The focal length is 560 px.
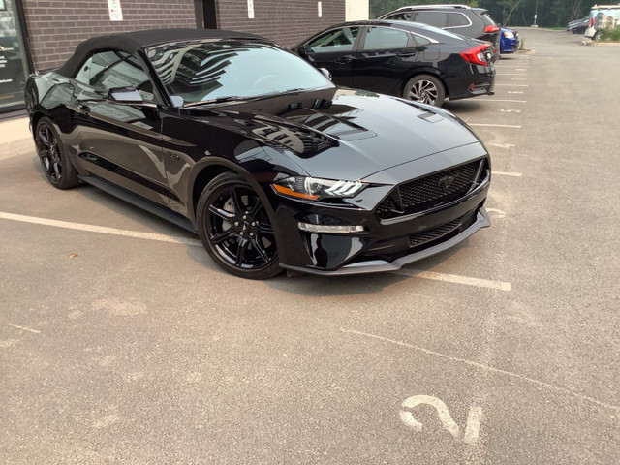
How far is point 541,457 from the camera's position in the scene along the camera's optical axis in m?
2.32

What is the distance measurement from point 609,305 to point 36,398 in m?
3.29

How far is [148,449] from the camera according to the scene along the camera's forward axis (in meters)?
2.41

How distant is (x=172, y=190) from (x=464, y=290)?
2.24 m

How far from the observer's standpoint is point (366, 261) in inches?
136

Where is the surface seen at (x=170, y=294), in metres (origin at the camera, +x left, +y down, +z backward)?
(0.93, 0.41, -3.76)

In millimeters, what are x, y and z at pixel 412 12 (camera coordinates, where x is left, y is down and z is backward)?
(-2819, -6078, -15523)

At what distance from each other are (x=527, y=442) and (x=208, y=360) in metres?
1.61

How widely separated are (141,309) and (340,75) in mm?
7169

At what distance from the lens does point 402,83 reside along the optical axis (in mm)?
9258

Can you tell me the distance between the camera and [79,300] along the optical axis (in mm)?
3689

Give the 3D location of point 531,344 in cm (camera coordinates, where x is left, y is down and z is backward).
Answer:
(-122, 62, -310)

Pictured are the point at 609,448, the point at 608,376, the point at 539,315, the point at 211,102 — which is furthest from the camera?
the point at 211,102

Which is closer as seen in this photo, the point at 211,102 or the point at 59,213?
the point at 211,102

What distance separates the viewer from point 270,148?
11.6 ft

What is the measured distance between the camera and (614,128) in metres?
8.52

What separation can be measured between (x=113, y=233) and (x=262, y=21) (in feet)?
41.1

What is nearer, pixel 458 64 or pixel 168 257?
pixel 168 257

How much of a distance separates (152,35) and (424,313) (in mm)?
3266

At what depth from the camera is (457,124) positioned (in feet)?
14.3

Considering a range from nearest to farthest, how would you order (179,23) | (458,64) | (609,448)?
1. (609,448)
2. (458,64)
3. (179,23)

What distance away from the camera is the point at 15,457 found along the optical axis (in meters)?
2.38

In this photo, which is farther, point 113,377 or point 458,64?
point 458,64
